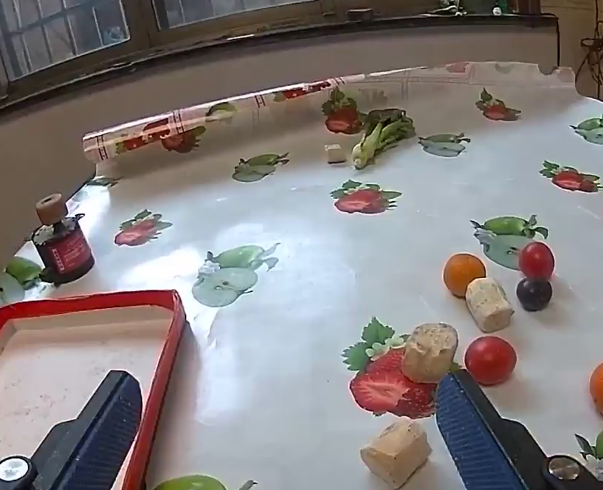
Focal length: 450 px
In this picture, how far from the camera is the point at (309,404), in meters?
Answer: Depth: 0.280 m.
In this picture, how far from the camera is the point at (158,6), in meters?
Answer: Depth: 1.366 m.
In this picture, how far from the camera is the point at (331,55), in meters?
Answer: Depth: 1.355 m.
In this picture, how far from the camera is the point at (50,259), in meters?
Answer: Depth: 0.437 m.
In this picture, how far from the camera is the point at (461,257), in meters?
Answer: Depth: 0.340 m.
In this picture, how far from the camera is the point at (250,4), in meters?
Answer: Depth: 1.451 m.
